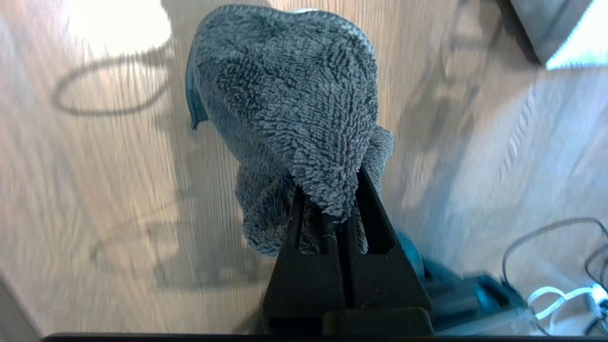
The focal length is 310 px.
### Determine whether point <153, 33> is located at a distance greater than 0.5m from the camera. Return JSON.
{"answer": false}

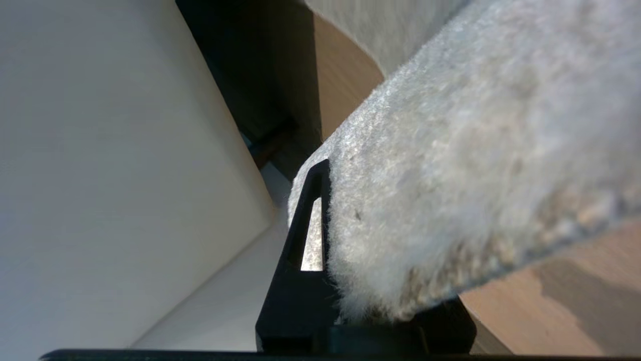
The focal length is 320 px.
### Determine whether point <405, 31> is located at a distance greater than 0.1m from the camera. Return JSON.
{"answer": true}

